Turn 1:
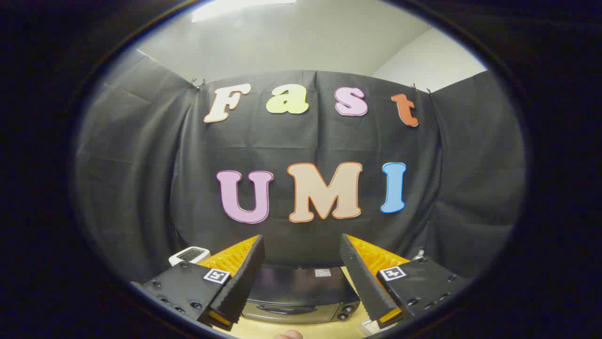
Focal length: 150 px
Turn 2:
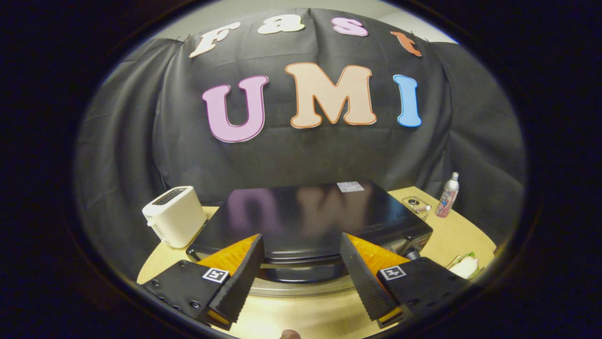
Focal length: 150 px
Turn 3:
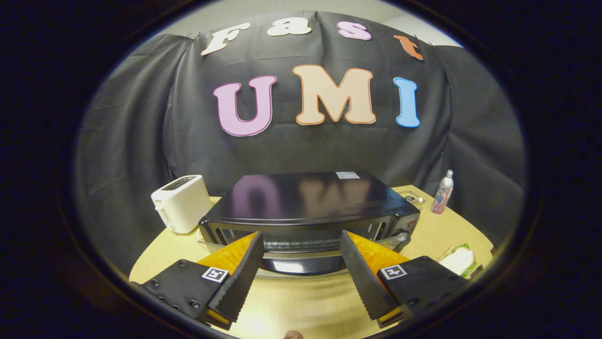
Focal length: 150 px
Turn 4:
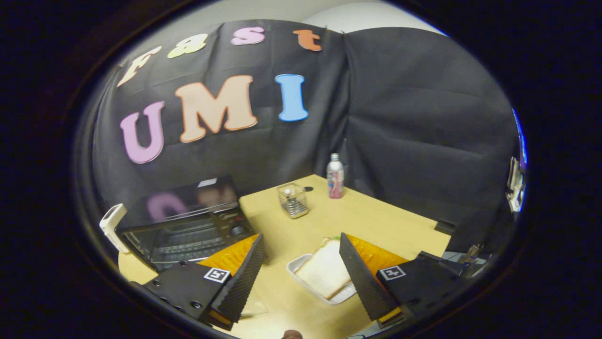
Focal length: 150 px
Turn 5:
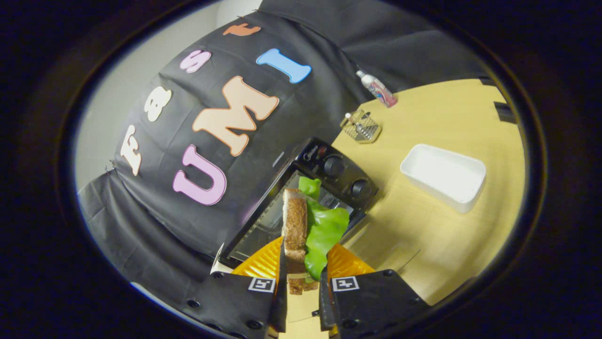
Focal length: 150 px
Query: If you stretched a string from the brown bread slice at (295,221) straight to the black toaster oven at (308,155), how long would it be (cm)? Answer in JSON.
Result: {"estimate_cm": 13.6}
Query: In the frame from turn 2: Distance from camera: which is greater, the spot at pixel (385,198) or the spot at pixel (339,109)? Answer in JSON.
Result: {"estimate": "spot at pixel (339,109)"}
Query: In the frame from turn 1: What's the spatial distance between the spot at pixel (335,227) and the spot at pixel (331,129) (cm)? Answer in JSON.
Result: {"estimate_cm": 56.1}
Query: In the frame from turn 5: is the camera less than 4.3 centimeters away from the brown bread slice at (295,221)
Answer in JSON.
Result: {"estimate": false}
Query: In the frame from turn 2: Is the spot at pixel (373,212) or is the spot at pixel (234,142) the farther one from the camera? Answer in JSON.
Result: {"estimate": "spot at pixel (234,142)"}
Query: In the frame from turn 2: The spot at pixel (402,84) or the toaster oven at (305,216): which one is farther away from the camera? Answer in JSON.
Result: {"estimate": "spot at pixel (402,84)"}
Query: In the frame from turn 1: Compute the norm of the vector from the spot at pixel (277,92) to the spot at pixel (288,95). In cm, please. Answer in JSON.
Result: {"estimate_cm": 7.3}
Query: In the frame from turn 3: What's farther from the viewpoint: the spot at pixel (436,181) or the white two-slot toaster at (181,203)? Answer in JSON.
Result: {"estimate": "spot at pixel (436,181)"}
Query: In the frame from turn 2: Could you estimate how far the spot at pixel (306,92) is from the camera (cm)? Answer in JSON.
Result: {"estimate_cm": 49.2}
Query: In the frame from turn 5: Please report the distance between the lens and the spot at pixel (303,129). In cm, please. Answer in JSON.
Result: {"estimate_cm": 70.6}
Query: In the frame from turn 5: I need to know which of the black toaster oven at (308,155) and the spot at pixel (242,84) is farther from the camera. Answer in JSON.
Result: {"estimate": "spot at pixel (242,84)"}
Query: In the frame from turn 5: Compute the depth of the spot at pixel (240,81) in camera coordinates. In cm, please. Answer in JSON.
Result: {"estimate_cm": 56.5}
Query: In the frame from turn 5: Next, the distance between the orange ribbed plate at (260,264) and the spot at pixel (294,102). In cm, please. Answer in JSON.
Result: {"estimate_cm": 74.9}
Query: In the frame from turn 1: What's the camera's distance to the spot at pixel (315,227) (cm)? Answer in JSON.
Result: {"estimate_cm": 69.9}
